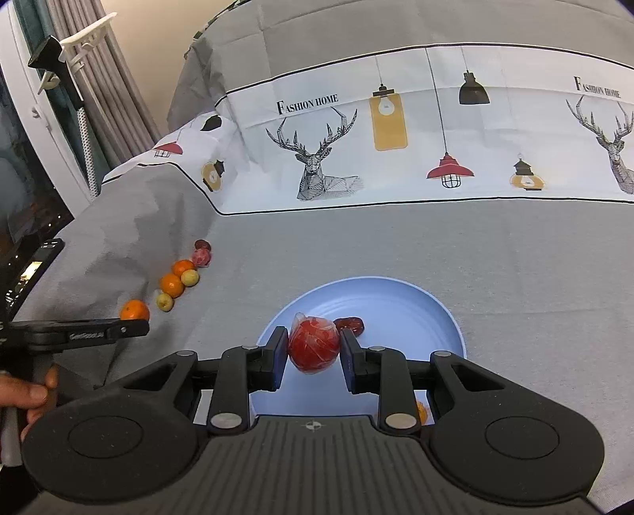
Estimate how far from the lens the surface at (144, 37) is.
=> 66.3 cm.
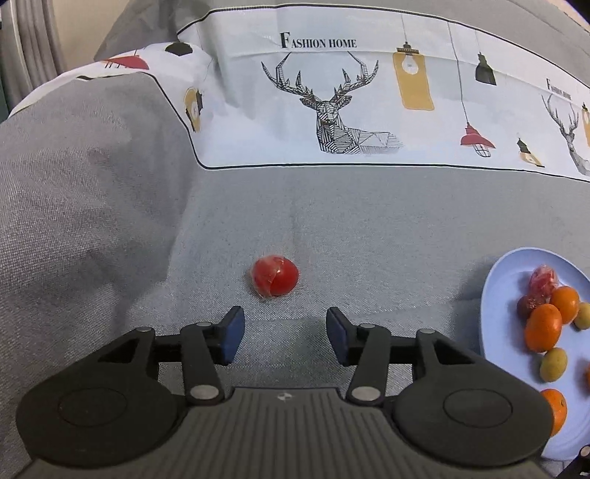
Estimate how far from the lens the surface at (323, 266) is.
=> 22.1 cm.
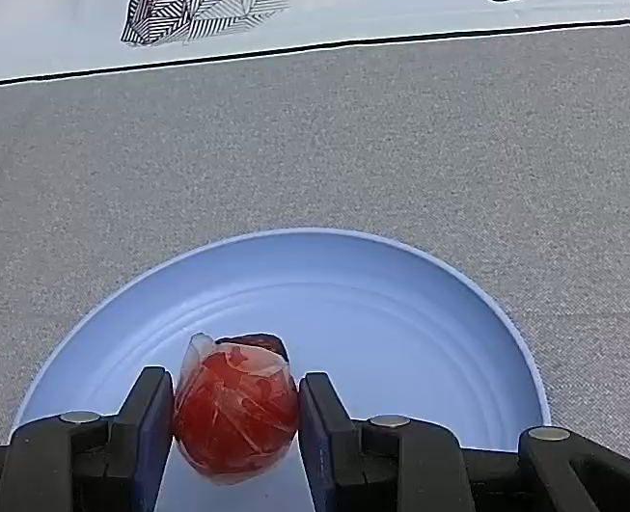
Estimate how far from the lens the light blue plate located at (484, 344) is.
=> 26.4 cm.
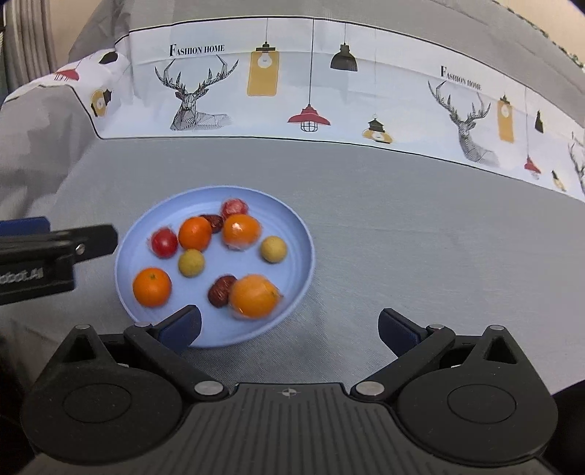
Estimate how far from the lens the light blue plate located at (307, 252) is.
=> 26.7 cm.
